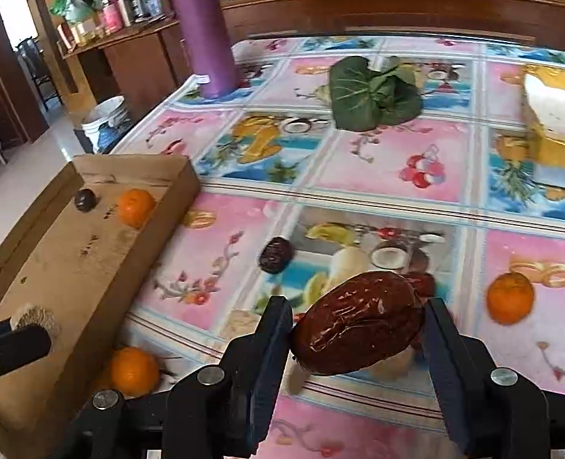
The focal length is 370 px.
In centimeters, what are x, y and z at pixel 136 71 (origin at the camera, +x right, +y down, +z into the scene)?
(-71.2, -71.2, 149.8)

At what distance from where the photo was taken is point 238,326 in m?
0.214

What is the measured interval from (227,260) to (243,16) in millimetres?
1317

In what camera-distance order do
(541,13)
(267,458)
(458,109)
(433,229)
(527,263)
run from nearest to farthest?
(267,458) < (527,263) < (433,229) < (458,109) < (541,13)

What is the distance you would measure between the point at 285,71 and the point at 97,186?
1.028 ft

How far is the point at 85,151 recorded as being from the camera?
2.304 meters

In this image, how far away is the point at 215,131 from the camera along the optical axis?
43.1cm

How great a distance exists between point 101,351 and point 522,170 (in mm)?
375

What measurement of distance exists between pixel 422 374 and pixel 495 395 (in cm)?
13.3

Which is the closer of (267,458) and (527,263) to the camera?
(267,458)

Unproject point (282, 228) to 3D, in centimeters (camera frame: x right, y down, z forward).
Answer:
(0.0, -0.1, 29.0)

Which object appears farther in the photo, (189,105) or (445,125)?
(189,105)

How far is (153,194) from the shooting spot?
36.1 centimetres

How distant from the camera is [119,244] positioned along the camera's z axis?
12.63 inches

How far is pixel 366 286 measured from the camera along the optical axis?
0.360 feet

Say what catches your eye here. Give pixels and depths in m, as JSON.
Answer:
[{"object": "large dark red date", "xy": [359, 323], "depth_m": 0.101}, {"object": "orange", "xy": [511, 296], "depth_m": 0.174}, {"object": "purple flask", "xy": [201, 23], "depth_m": 0.431}]

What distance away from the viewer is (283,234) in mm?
285

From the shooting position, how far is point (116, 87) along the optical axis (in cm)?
198.7
